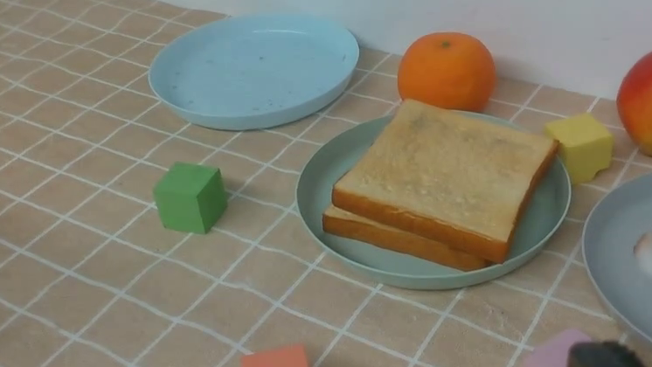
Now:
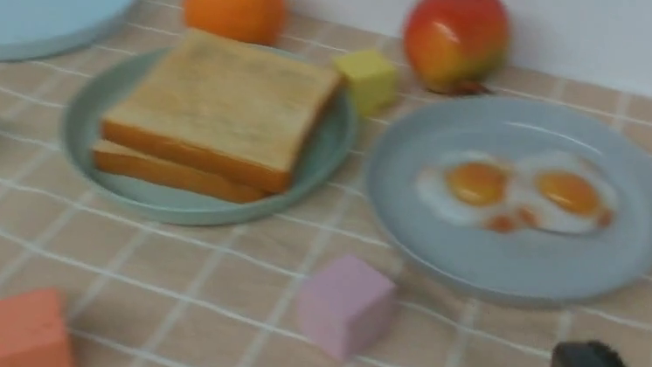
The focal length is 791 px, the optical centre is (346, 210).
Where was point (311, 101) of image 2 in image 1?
[527, 170]
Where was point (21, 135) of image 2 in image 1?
[262, 199]
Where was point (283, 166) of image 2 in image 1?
[503, 236]
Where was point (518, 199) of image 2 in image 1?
out of view
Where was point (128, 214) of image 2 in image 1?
[357, 276]
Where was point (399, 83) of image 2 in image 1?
[615, 148]
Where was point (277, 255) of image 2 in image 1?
[499, 322]
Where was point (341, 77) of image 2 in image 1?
[555, 144]
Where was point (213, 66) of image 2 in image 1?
[435, 137]
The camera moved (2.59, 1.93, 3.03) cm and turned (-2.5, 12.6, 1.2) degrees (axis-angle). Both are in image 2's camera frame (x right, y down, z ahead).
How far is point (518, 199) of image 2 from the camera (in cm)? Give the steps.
Match in image 1: out of view, so can't triangulate
Depth ≈ 46.6 cm
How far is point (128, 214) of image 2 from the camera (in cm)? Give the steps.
Match in image 1: (357, 276)
Lens distortion: small
With the camera's turn undone = (357, 276) rotated by (2.5, -12.6, -1.2) degrees = (182, 244)
Parallax in x = 182 - 128 = 54 px
Pixels from centre = 182 - 346 = -164 px
Depth = (focal length × move right - pixels from centre × move ahead) / parallax = (791 × 2.59 - (-164) × 3.03) / 54 = (2048.69 - (-496.92)) / 54 = 2545.61 / 54 = 47.1 cm
